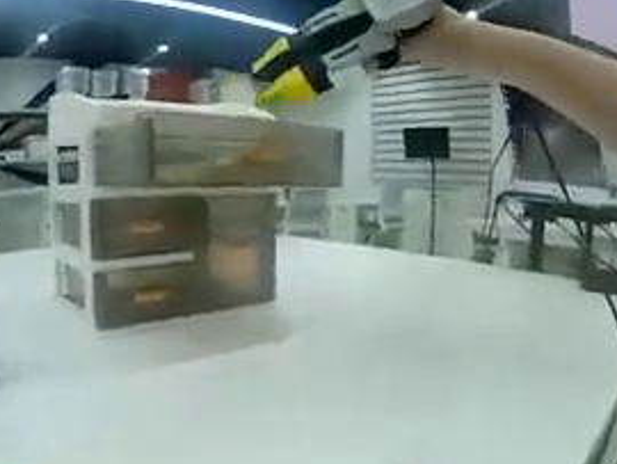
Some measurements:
Query: Give the depth of the white desk located at <225, 398> relative to the camera. Report lengths in inches. A rough figure will do. Return JSON.
Result: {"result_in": 13}
Query: Which one's further back, the point at <435, 442> or the point at <355, 156>? Return JSON.
Result: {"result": "point at <355, 156>"}
Query: Measure how far the point at <236, 325> and the point at <435, 442> are from each other. Report lengths in inches. A rough figure will do. Return JSON.
Result: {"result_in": 11}
Query: The point at <119, 227> — depth in inches? A rough figure will do. Return JSON.
Result: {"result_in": 17}
